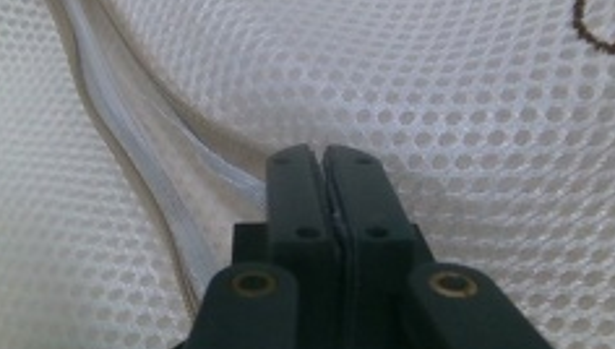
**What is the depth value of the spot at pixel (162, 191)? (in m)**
0.118

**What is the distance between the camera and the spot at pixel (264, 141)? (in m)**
0.106

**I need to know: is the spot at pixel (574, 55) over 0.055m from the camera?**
Yes.

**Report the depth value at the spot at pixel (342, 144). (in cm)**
10.3

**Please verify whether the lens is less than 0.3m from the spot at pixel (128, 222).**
Yes.

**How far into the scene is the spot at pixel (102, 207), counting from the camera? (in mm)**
130

